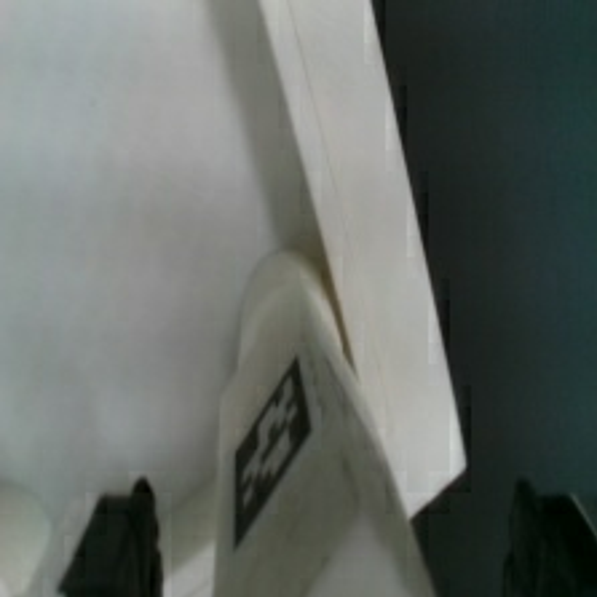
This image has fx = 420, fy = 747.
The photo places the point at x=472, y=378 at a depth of 16.8 centimetres.
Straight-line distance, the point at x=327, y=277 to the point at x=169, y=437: 6.8 centimetres.
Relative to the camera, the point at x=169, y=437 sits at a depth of 15.9 centimetres.
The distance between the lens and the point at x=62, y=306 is 14.7 centimetres.
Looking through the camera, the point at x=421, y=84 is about 14.7 centimetres away.
